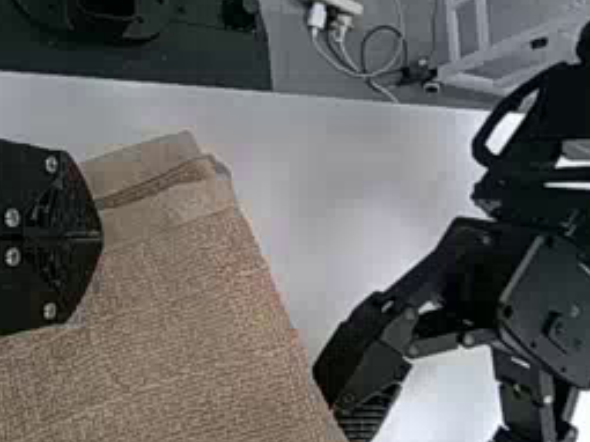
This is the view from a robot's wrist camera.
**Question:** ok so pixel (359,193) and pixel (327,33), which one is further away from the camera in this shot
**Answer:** pixel (327,33)

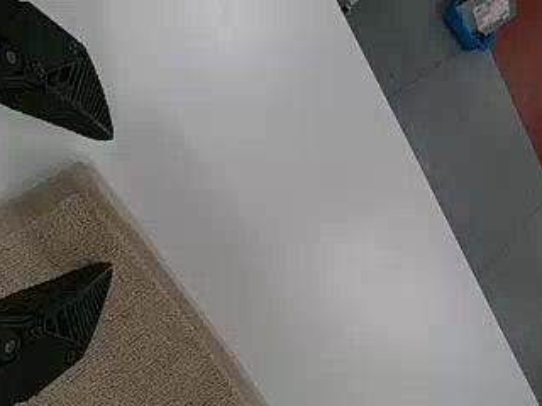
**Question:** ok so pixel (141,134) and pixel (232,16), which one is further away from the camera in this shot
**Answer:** pixel (232,16)

